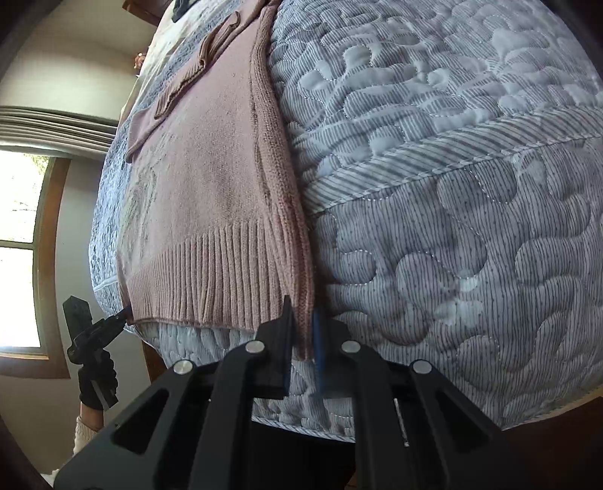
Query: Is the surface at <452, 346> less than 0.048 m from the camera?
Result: nope
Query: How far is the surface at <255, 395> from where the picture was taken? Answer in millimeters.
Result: 64 mm or so.
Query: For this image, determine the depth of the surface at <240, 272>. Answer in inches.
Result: Around 5.8 in.
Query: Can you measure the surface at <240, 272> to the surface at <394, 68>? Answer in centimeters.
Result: Around 15.4 cm.
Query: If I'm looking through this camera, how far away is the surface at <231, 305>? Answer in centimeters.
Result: Somewhere near 15.4 cm.
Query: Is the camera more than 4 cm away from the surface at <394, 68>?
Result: yep
